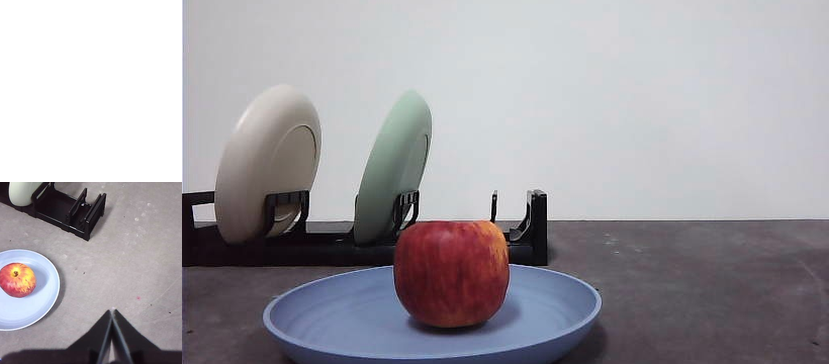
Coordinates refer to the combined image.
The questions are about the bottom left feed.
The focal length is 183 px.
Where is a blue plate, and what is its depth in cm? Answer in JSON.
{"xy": [4, 312], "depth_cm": 41.9}
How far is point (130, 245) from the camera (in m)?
0.553
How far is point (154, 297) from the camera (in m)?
0.496
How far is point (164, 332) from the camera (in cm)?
46.2
